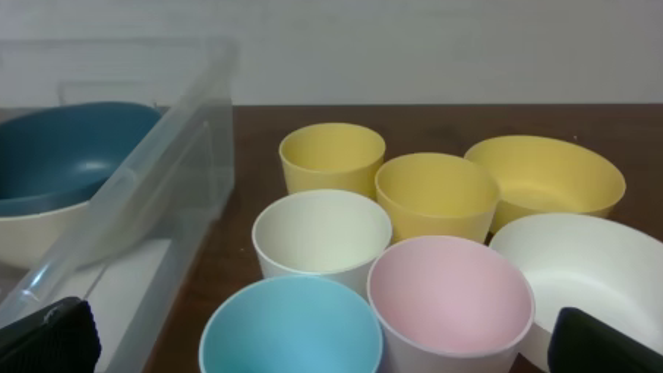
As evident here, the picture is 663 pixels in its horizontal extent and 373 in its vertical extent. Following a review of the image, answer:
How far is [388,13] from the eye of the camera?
55.4 centimetres

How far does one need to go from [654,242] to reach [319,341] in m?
0.220

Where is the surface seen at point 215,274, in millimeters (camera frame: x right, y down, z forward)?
(-87, 66, 357)

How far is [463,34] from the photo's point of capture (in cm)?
56.4

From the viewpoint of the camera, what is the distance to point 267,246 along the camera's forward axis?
28.1 centimetres

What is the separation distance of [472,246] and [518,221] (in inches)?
3.70

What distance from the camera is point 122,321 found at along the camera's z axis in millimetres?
266

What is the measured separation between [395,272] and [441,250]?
28 millimetres

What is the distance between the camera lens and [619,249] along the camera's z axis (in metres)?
0.319

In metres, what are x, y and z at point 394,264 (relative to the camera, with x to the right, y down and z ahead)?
(0.032, 0.040, 0.249)

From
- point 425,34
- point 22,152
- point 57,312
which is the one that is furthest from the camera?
point 425,34

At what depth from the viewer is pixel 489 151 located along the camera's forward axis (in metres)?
0.427

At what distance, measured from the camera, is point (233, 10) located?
55.8 centimetres

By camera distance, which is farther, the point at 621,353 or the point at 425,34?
the point at 425,34

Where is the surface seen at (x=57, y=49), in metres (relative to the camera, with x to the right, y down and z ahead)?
(-0.247, -0.124, 0.414)

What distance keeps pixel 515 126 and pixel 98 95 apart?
17.63 inches

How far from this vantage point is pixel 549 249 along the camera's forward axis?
0.337 metres

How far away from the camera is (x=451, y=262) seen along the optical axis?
0.844ft

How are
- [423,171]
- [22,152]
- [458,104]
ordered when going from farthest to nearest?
[458,104], [22,152], [423,171]

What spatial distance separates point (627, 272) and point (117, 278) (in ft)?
1.028

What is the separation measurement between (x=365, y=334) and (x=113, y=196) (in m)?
0.128

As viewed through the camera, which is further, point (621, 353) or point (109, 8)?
point (109, 8)

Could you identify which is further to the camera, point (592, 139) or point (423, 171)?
point (592, 139)
